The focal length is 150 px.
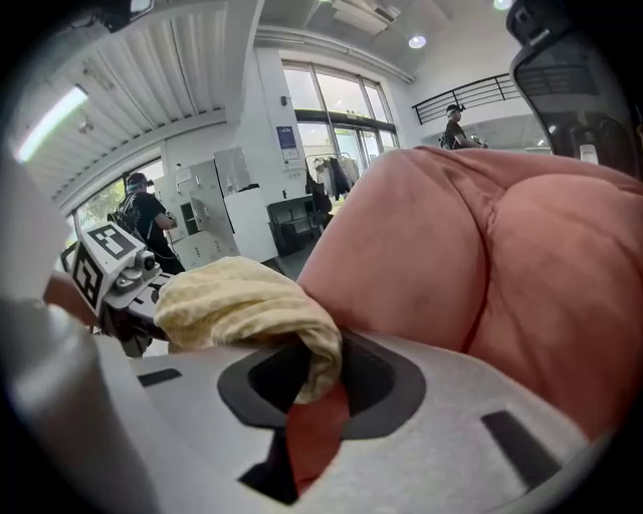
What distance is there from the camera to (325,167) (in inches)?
105.75

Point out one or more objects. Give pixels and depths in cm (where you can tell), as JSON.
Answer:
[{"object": "blue notice", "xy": [287, 143], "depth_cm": 241.0}, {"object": "red strip", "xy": [312, 447]}]

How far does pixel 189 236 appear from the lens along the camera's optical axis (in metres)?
1.603

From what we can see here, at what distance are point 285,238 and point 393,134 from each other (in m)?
4.975

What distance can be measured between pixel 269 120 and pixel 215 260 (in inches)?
101.63

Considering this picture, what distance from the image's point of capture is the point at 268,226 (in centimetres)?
204.4

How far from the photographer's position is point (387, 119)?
12.551 ft

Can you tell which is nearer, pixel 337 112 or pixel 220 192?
pixel 220 192

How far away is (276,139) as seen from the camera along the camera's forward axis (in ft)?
7.577

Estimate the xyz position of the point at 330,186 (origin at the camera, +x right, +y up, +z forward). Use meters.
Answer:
(0.103, 1.218, 2.737)

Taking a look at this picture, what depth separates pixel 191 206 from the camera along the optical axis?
156.7 cm

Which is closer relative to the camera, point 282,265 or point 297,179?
point 282,265

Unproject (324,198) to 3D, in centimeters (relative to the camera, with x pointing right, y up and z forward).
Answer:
(-1.1, 94.8, 266.0)

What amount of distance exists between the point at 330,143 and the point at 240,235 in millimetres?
2917

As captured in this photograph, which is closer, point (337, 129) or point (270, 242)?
point (270, 242)

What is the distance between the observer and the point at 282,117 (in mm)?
2264

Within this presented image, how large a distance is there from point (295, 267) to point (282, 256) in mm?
592

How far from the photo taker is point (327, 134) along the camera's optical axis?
9.999ft
